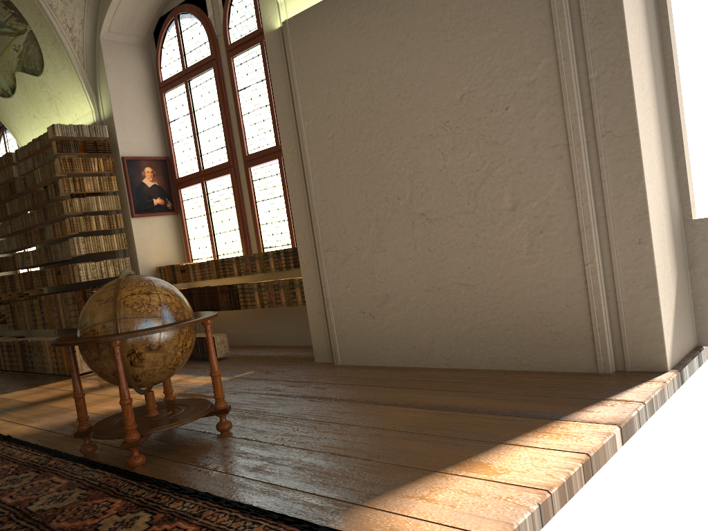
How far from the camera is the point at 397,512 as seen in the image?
3097mm

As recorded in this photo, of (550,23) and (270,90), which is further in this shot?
(270,90)

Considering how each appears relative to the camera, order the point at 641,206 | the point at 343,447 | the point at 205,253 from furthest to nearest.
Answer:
the point at 205,253 → the point at 641,206 → the point at 343,447

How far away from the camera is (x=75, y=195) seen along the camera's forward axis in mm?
10076

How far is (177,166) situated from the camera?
34.4ft

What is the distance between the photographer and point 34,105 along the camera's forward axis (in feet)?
36.5

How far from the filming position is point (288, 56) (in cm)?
700

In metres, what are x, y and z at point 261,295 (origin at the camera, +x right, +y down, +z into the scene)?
(-1.29, 0.25, 8.49)

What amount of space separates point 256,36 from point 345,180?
3.35 metres

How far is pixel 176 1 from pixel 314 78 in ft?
14.8

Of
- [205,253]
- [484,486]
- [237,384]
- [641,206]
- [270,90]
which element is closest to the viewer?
[484,486]

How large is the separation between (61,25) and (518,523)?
32.4ft

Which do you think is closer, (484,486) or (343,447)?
(484,486)

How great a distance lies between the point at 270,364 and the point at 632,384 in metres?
4.51

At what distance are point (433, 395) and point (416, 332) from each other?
121 cm

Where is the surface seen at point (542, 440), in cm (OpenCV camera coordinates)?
(117, 100, 379)

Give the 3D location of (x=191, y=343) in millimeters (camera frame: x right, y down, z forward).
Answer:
(-1301, 531, 4920)

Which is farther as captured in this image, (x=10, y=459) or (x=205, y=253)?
(x=205, y=253)

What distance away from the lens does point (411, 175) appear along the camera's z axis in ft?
20.0

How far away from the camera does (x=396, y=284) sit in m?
6.43

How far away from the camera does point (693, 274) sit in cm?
546

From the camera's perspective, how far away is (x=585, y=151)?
4.98 metres

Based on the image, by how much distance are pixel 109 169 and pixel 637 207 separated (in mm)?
8000
